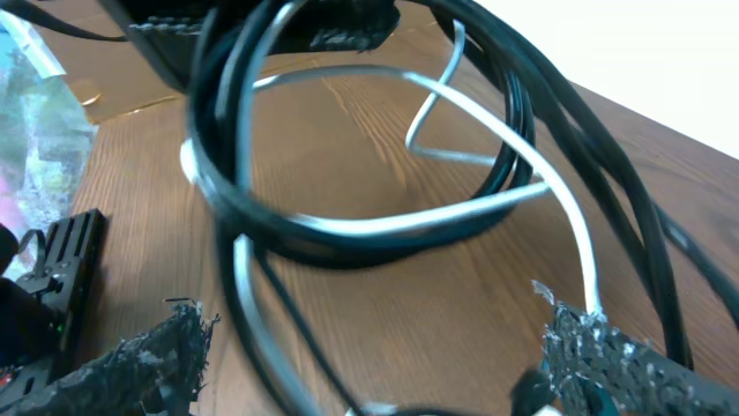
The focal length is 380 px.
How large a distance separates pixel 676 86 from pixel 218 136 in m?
0.575

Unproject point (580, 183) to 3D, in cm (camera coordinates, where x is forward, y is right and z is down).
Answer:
(43.7, 25.1, -2.6)

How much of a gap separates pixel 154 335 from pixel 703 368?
0.368 meters

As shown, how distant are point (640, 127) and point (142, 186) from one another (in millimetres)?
714

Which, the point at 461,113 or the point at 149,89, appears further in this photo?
the point at 149,89

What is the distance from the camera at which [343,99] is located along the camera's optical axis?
2.211 feet

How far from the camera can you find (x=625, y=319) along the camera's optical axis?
311mm

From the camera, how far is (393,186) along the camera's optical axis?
1.577ft

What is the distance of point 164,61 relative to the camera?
13.0cm

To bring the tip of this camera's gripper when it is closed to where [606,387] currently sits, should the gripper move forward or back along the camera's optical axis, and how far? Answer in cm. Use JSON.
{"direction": "back", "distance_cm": 2.9}

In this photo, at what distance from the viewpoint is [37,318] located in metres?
0.342

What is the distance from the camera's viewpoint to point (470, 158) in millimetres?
497

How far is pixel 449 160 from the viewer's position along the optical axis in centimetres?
50.4

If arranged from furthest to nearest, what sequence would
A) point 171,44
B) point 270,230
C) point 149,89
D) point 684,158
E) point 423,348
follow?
point 149,89, point 684,158, point 423,348, point 171,44, point 270,230

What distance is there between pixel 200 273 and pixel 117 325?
0.094 meters

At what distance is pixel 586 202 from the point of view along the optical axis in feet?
1.357

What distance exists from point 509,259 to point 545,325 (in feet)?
0.241

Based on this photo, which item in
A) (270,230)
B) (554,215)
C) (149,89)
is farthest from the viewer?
(149,89)

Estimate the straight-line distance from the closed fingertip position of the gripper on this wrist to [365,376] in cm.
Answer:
23.9

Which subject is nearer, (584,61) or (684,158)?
(684,158)

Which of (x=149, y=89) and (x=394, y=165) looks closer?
(x=394, y=165)

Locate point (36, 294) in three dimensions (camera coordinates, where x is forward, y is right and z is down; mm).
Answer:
(391, -347, 93)

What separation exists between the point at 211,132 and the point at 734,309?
41.4 cm

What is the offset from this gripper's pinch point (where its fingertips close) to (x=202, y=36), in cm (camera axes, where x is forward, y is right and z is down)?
(1.5, -4.8, -8.5)

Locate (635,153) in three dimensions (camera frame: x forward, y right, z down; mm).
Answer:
(459, 333, -65)

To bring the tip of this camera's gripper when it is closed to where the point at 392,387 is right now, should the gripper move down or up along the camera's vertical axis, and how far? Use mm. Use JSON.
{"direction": "down", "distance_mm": 111}

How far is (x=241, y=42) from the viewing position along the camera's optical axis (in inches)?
3.88
